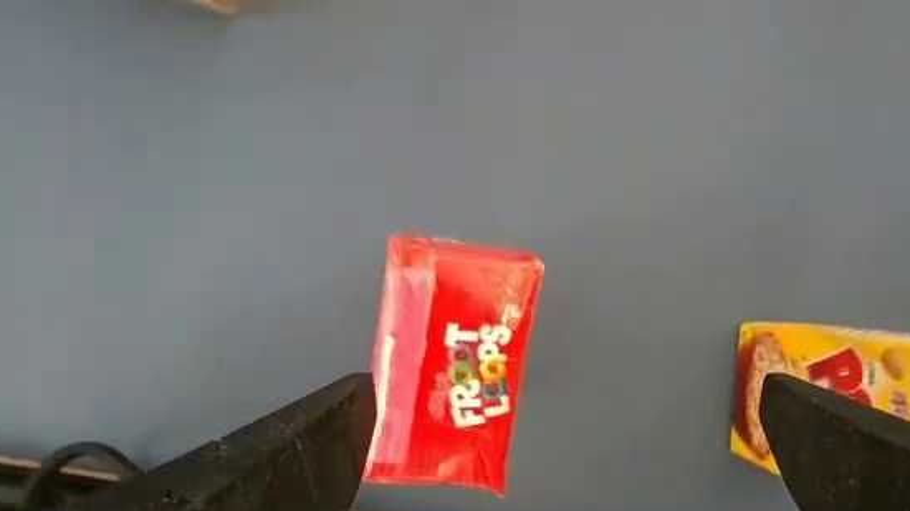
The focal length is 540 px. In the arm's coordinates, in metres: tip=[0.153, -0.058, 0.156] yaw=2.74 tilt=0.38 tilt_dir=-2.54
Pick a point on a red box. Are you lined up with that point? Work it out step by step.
Red box: at (454, 364)
Spot straight below the gripper: (524, 364)
Error right in the image ≈ -0.020 m
Error up in the image ≈ 0.000 m
Image right, in the arm's axes = (cos(yaw), sin(yaw)) = (cos(2.74), sin(2.74)) = (-0.920, 0.391)
Image up, in the arm's axes = (-sin(yaw), cos(yaw)) = (-0.391, -0.920)
Move = error right × image right + error up × image up = -0.020 × (-0.920, 0.391) + 0.000 × (-0.391, -0.920) = (0.018, -0.008) m
New position = tip + move = (0.153, -0.058) + (0.018, -0.008) = (0.171, -0.066) m
Distance to move = √(0.018² + (-0.008)²) = 0.01970 m
Lined up (within 0.02 m)? 0.01970 < 0.02, so yes
